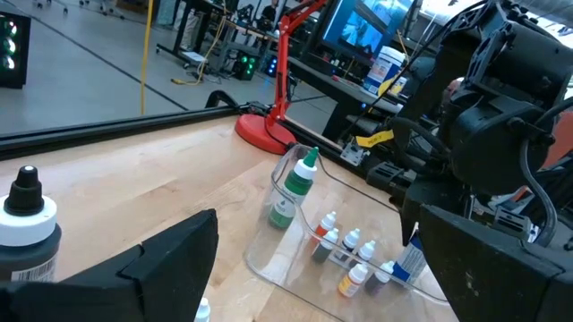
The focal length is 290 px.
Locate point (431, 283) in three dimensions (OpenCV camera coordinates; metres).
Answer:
(0.216, 0.181, 0.436)

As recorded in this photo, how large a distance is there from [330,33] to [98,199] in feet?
3.93

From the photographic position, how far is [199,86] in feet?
11.70

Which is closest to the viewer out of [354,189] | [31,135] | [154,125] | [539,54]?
[539,54]

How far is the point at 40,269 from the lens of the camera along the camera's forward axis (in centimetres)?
16.1

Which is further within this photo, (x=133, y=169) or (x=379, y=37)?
(x=379, y=37)

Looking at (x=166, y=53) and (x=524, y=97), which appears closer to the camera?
(x=524, y=97)

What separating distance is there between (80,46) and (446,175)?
3817mm

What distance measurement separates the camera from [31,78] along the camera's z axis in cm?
207.6

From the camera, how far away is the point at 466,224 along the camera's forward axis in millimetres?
84

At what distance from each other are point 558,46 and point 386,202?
17.05 inches

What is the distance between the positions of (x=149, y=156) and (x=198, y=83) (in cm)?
353.1

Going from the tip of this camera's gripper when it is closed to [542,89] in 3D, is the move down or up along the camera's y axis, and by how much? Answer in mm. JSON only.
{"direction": "up", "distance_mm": 87}

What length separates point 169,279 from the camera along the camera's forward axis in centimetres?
7.1

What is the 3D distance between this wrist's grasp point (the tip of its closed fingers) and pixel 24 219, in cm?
15.1

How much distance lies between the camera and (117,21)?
4746 mm

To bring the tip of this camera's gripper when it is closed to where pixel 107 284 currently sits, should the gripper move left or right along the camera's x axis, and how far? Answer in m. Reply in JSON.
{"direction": "left", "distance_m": 0.045}

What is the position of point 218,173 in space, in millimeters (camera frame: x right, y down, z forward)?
(-109, 15, 447)

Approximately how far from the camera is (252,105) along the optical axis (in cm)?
73.0

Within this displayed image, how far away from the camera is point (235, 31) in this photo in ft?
13.18

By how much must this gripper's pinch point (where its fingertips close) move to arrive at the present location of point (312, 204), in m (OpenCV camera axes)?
(0.031, 0.050, 0.387)

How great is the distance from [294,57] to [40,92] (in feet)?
6.07

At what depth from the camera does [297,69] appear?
4.076 ft

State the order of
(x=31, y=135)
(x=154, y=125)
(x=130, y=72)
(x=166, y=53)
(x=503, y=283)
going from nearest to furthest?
(x=503, y=283) → (x=31, y=135) → (x=154, y=125) → (x=130, y=72) → (x=166, y=53)

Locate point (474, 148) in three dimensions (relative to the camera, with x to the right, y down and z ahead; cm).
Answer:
(15.2, -1.3, 23.6)

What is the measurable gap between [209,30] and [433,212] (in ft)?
15.53
